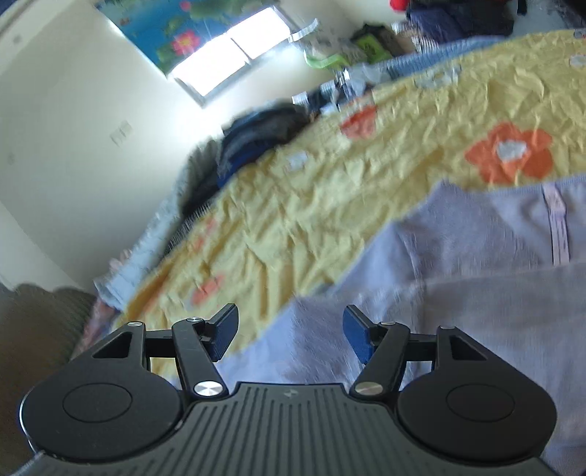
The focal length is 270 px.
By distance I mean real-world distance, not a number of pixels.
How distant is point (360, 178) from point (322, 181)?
0.073m

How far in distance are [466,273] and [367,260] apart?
3.28 inches

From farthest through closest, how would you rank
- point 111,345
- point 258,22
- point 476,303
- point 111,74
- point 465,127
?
point 258,22 > point 111,74 > point 465,127 > point 476,303 > point 111,345

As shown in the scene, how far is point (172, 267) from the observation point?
0.633 meters

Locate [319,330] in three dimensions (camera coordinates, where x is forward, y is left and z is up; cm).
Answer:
(19.5, -2.2, -6.3)

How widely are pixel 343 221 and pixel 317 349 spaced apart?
144 millimetres

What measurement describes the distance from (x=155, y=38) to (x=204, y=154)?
1.448 m

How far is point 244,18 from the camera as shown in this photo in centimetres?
167.1

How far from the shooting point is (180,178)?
3.539ft

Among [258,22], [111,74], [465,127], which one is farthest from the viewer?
[258,22]

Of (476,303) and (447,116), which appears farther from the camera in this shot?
(447,116)

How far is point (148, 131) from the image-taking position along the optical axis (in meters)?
1.738

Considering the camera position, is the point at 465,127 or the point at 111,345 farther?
the point at 465,127

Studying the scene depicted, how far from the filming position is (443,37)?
830 millimetres

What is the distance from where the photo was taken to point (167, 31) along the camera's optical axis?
4.897 ft

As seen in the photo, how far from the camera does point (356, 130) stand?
0.438m

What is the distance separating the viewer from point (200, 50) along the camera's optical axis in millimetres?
1670

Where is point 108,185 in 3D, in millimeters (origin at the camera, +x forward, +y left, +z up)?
(1730, 1381, 453)

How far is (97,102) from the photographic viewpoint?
4.876 ft

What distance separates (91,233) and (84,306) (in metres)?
0.579

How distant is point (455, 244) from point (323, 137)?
42.2 cm

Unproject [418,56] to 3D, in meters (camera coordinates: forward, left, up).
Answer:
(0.510, -0.325, 0.474)

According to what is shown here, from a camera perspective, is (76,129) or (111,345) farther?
(76,129)
